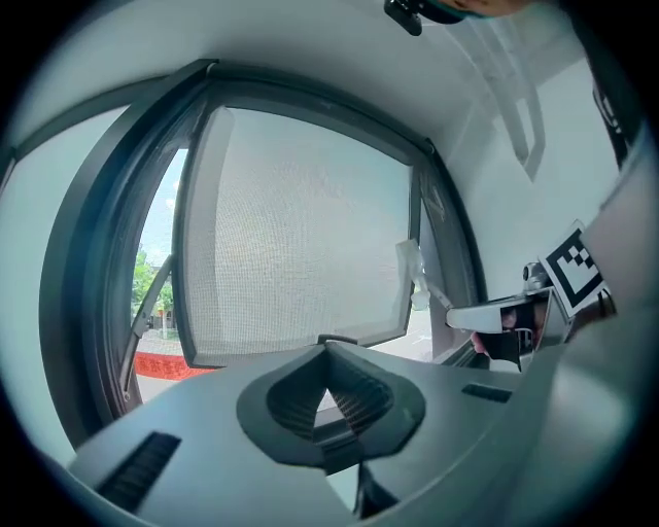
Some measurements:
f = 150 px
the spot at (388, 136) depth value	45.1 centimeters.
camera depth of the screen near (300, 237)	44.0 centimeters.
